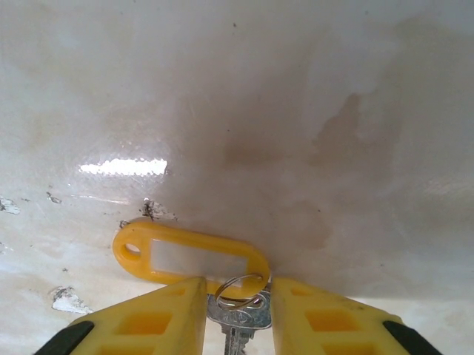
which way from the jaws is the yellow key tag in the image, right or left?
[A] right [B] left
[B]
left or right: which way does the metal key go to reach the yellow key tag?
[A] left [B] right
[A]
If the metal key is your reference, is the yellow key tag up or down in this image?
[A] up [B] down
[A]
